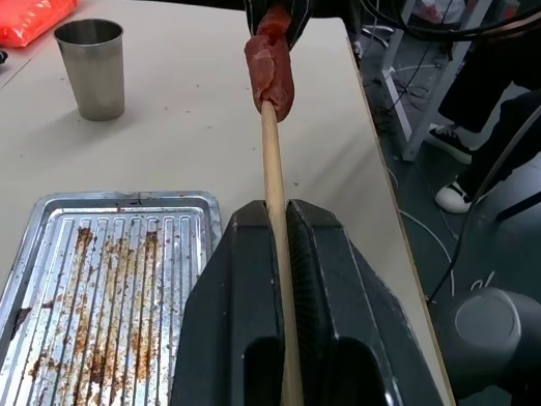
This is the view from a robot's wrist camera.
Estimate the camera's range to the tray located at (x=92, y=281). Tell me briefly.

The depth of the tray located at (x=92, y=281) is 0.260 meters.

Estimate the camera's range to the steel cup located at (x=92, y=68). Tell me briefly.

The depth of the steel cup located at (x=92, y=68) is 0.367 meters.

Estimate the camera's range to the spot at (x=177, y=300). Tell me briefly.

The depth of the spot at (x=177, y=300) is 0.259 meters.

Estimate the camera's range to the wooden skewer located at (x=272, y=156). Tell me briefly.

The depth of the wooden skewer located at (x=272, y=156) is 0.111 meters.

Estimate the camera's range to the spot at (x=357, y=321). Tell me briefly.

The depth of the spot at (x=357, y=321) is 0.062 meters.

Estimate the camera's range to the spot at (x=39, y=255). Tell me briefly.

The depth of the spot at (x=39, y=255) is 0.271 meters.

